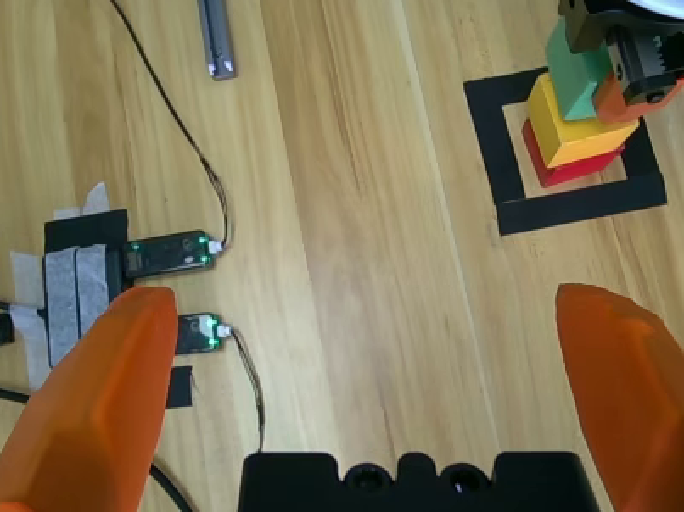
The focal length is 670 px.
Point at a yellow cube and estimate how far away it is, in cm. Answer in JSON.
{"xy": [576, 139], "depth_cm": 33.0}
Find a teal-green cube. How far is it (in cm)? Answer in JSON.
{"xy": [576, 75], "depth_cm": 29.3}
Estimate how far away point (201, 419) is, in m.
0.405
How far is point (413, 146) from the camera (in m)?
0.418
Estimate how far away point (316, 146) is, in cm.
42.4
